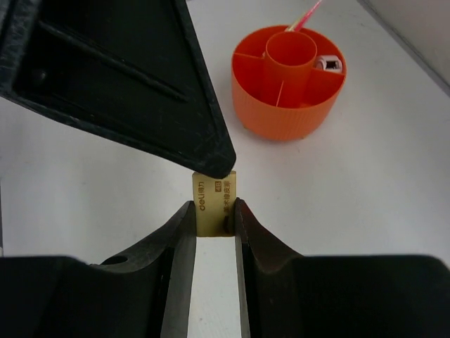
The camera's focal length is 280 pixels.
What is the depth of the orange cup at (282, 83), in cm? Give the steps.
Actual span: about 14.1 cm
Endpoints: (231, 83), (343, 83)
Apparent span = 343 - 231 = 112 px
Depth = focal length * actual span / apparent span = 280 * 14.1 / 112 = 35.2 cm
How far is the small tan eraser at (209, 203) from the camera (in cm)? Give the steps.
Actual span: about 1.9 cm
Endpoints: (194, 204), (233, 203)
Apparent span = sqrt((233 - 194)^2 + (204 - 203)^2) = 39 px
Depth = focal length * actual span / apparent span = 280 * 1.9 / 39 = 13.6 cm
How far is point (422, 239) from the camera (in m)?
0.350
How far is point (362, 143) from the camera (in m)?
0.412
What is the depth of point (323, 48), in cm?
38.2
